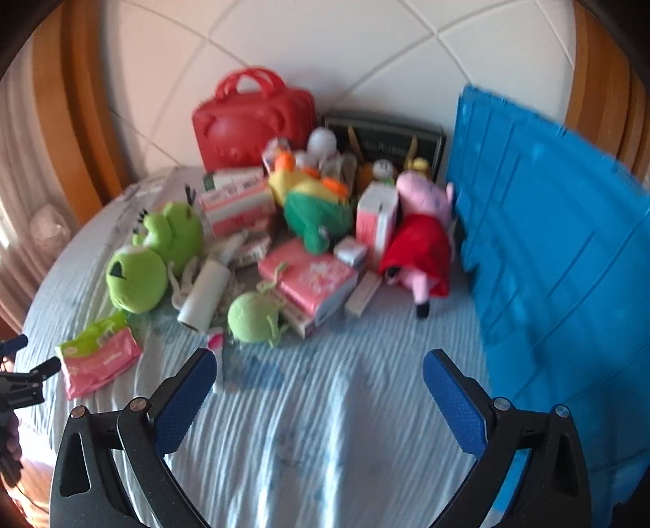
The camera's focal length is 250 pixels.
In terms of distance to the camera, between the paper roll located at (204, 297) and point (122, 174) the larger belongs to point (122, 174).
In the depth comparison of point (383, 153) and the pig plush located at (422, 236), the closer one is the pig plush located at (422, 236).
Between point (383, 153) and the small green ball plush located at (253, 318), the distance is 17.0 inches.
